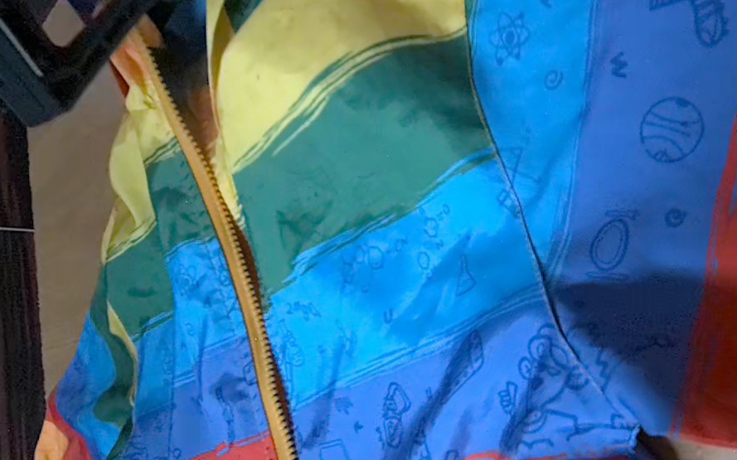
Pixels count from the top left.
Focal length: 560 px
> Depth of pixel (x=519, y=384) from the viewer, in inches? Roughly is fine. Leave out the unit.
7
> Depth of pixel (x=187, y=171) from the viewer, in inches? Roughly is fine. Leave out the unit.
15
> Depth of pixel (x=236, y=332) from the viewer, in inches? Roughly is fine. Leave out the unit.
14
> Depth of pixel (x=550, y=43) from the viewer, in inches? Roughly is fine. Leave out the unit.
7
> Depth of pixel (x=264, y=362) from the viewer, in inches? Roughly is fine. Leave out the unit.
13
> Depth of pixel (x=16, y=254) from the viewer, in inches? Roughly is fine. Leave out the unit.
32
